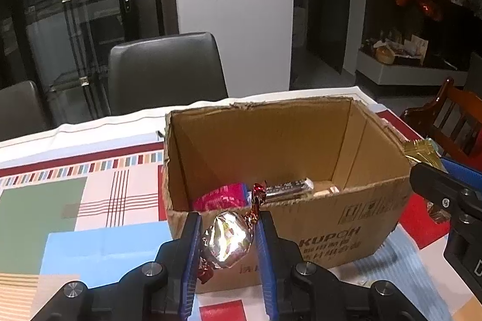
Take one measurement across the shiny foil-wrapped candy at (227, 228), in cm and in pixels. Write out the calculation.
Real size ≈ 2.0 cm
Opposite edges: (217, 215), (247, 252)
Apparent size = √((247 − 217)² + (252 − 215)²) = 48 px
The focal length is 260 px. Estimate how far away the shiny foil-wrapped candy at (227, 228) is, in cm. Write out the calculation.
Distance = focal length × real size / apparent size = 260 × 2.0 / 48 = 10.8 cm
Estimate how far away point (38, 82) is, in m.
1.246
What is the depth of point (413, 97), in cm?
213.2
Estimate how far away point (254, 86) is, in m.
1.439
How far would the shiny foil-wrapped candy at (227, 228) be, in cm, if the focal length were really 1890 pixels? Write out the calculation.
Distance = focal length × real size / apparent size = 1890 × 2.0 / 48 = 78.8 cm
